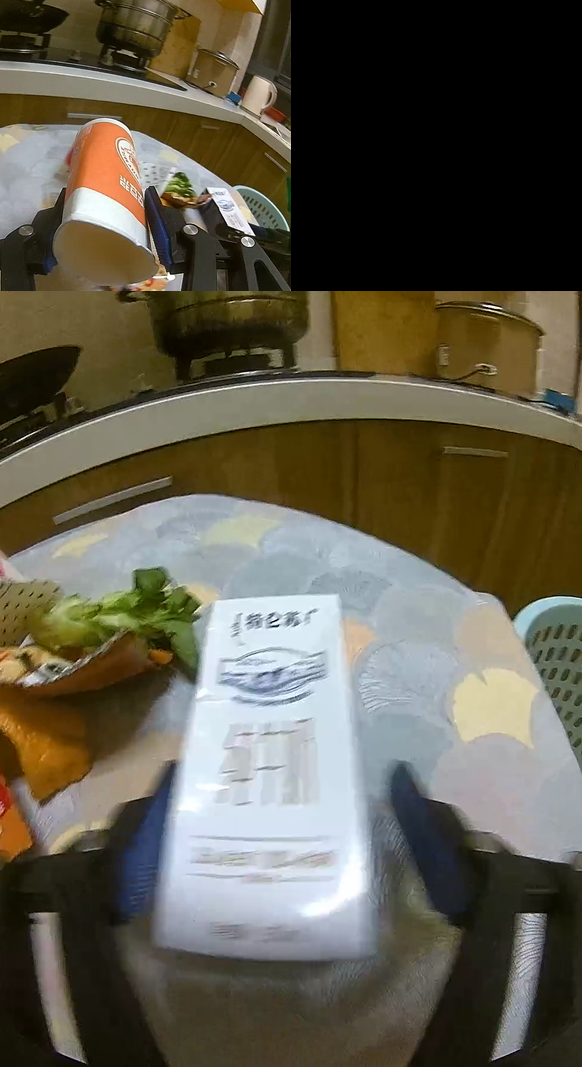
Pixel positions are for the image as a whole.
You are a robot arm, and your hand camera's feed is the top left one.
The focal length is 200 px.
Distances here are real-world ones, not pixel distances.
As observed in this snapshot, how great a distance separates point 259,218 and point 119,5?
35.01 inches

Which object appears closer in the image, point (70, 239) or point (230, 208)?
point (70, 239)

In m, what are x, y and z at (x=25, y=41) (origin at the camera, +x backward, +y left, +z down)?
(-0.484, 0.371, -0.342)

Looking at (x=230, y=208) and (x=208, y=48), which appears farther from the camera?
(x=208, y=48)

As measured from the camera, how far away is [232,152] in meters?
0.947

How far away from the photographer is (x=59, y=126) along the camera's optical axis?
0.367 meters

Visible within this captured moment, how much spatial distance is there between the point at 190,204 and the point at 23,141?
0.887ft

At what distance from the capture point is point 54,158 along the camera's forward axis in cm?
28.3

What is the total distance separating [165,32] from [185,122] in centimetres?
35.8

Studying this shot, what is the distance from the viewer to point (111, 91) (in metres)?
0.441

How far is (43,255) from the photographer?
58 mm

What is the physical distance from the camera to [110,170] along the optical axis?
0.100m

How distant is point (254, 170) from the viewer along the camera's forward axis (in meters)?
0.845

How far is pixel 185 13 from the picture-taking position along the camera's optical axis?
103.3cm

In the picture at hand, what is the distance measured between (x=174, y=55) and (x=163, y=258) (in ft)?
4.073

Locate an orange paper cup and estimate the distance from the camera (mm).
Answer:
(106, 185), 90 mm

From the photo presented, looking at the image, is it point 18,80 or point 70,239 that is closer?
point 70,239

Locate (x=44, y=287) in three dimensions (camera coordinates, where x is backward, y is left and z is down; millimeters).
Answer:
(-132, 87, 135)
